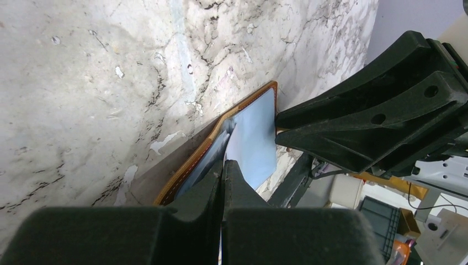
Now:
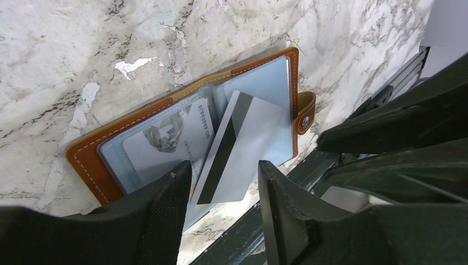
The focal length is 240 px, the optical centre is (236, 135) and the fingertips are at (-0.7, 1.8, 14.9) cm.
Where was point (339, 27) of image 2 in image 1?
[309, 67]
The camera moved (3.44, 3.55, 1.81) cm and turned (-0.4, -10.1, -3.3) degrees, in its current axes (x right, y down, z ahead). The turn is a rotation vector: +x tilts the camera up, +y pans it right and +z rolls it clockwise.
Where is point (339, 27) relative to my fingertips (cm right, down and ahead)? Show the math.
Match in image 1: (309, 67)
Lens distortion: small
Corrected for the turn = (309, 67) rotated by (0.4, 10.1, 3.3) degrees = (363, 66)
Disparity in y = 66 − 27 = 39 px
Pixels from centre = 66 − 135 = -69 px
Depth = (focal length × move down − pixels from centre × move ahead) ÷ disparity = (240 × 3.55 − (-69) × 1.81) ÷ 39 = (852 − (-124.89)) ÷ 39 = 976.89 ÷ 39 = 25.0 cm
Right of the camera ≈ 10.9 cm
Down from the camera ≈ -11.4 cm
Offset = (right, down, depth) − fingertips = (10.9, -11.4, 25.0) − (-0.7, 1.8, 14.9) = (11.6, -13.2, 10.1) cm
Between the fingers? no
